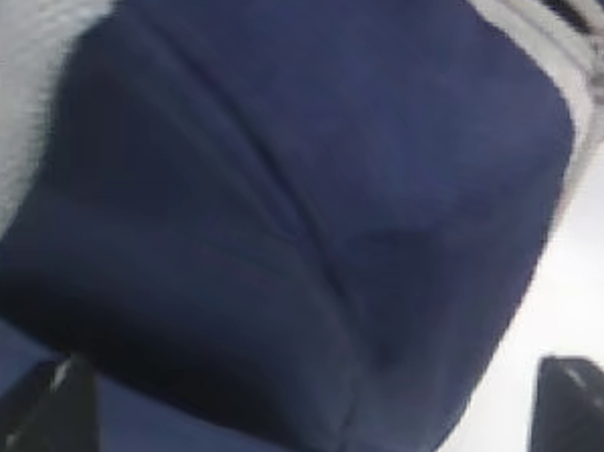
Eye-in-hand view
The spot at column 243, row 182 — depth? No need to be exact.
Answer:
Estimated at 135 millimetres.
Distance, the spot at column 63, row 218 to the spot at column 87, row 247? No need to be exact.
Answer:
My estimate is 7 millimetres.
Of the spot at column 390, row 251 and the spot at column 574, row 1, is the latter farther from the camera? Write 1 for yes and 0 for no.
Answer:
1
